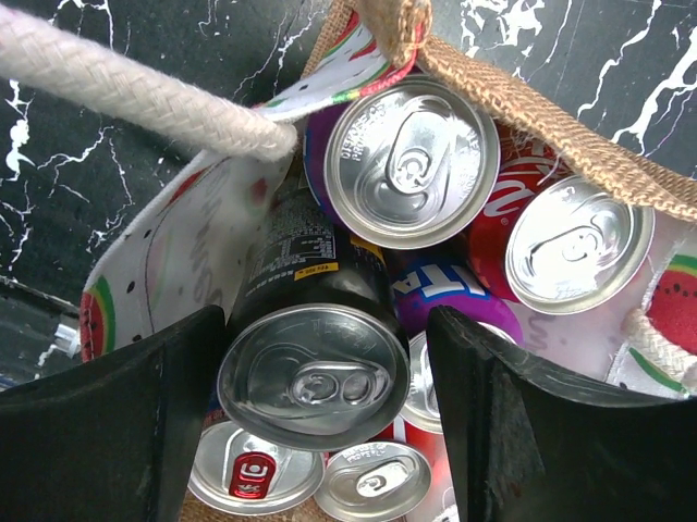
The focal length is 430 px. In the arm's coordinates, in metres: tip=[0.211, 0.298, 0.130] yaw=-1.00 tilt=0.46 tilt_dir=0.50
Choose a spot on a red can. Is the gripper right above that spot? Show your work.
Red can: at (530, 165)
Spot straight below the gripper: (326, 313)
Offset right in the picture: about 0.069 m
Offset up in the picture: about 0.050 m
Picture right, in the arm's axes = (cos(yaw), sin(yaw)) = (cos(-1.00), sin(-1.00)) = (0.540, -0.841)
Picture up, in the arm's axes = (-sin(yaw), cos(yaw)) = (0.841, 0.540)
Move = offset right * picture right + offset up * picture up = 0.069 * (0.540, -0.841) + 0.050 * (0.841, 0.540) = (0.079, -0.031) m
Goal = tip + move = (0.211, 0.298) + (0.079, -0.031) = (0.290, 0.267) m
Length of the move = sqrt(0.079^2 + (-0.031)^2) = 0.085 m
Lined up (within 0.02 m)? 0.085 >= 0.02, so no
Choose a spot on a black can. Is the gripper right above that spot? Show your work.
Black can: at (313, 380)
Spot straight below the gripper: (326, 313)
Offset right in the picture: about -0.005 m
Offset up in the picture: about -0.002 m
Picture right, in the arm's axes = (cos(yaw), sin(yaw)) = (cos(-1.00), sin(-1.00)) = (0.540, -0.841)
Picture up, in the arm's axes = (-sin(yaw), cos(yaw)) = (0.841, 0.540)
Move = offset right * picture right + offset up * picture up = -0.005 * (0.540, -0.841) + (-0.002) * (0.841, 0.540) = (-0.004, 0.003) m
Goal = tip + move = (0.211, 0.298) + (-0.004, 0.003) = (0.207, 0.301) m
Length of the move = sqrt((-0.004)^2 + 0.003^2) = 0.005 m
Lined up (within 0.02 m)? 0.005 < 0.02, so yes
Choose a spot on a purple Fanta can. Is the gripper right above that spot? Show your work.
Purple Fanta can: at (429, 277)
Spot straight below the gripper: (326, 313)
Offset right in the picture: about 0.042 m
Offset up in the picture: about 0.000 m
Picture right, in the arm's axes = (cos(yaw), sin(yaw)) = (cos(-1.00), sin(-1.00)) = (0.540, -0.841)
Picture up, in the arm's axes = (-sin(yaw), cos(yaw)) = (0.841, 0.540)
Move = offset right * picture right + offset up * picture up = 0.042 * (0.540, -0.841) + 0.000 * (0.841, 0.540) = (0.023, -0.035) m
Goal = tip + move = (0.211, 0.298) + (0.023, -0.035) = (0.234, 0.263) m
Length of the move = sqrt(0.023^2 + (-0.035)^2) = 0.042 m
Lined up (within 0.02 m)? 0.042 >= 0.02, so no
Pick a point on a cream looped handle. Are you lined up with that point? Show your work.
Cream looped handle: at (47, 59)
Spot straight below the gripper: (326, 313)
Offset right in the picture: about -0.040 m
Offset up in the picture: about 0.078 m
Picture right, in the arm's axes = (cos(yaw), sin(yaw)) = (cos(-1.00), sin(-1.00)) = (0.540, -0.841)
Picture up, in the arm's axes = (-sin(yaw), cos(yaw)) = (0.841, 0.540)
Move = offset right * picture right + offset up * picture up = -0.040 * (0.540, -0.841) + 0.078 * (0.841, 0.540) = (0.044, 0.076) m
Goal = tip + move = (0.211, 0.298) + (0.044, 0.076) = (0.255, 0.374) m
Length of the move = sqrt(0.044^2 + 0.076^2) = 0.088 m
Lined up (within 0.02 m)? 0.088 >= 0.02, so no
